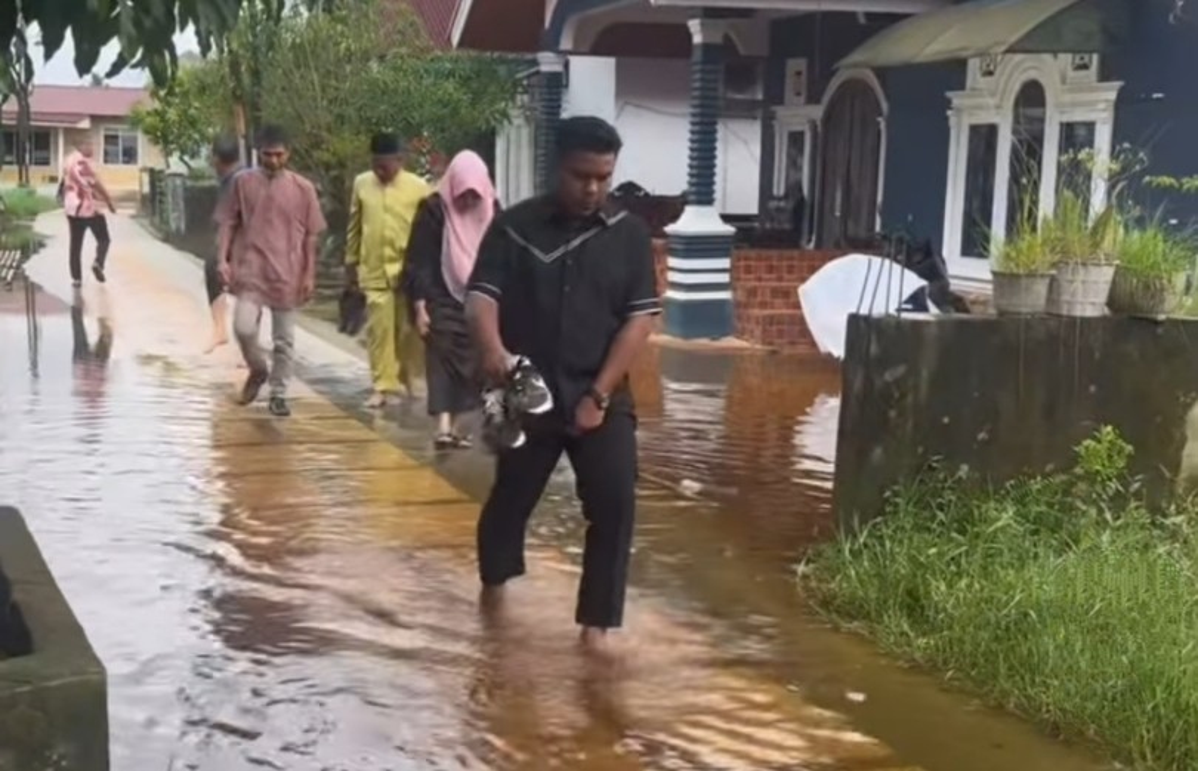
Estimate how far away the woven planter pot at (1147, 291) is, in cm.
655.9
